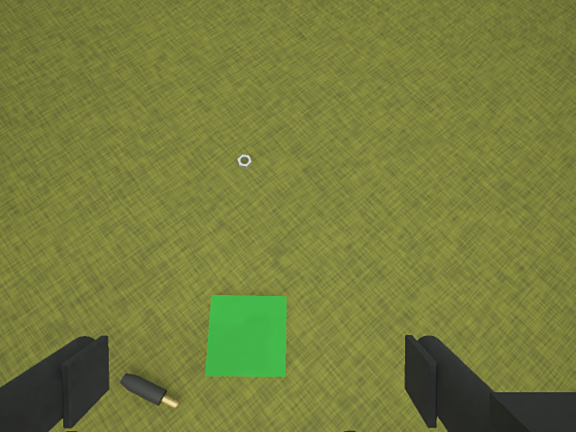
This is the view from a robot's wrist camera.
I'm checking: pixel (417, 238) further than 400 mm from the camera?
No

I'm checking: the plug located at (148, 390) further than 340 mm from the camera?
No

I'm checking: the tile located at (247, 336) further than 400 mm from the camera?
No

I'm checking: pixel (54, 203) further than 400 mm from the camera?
No

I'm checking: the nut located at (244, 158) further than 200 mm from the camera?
Yes

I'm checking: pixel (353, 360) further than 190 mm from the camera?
Yes

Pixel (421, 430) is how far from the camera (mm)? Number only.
263

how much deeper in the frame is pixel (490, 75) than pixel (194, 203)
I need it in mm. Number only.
56

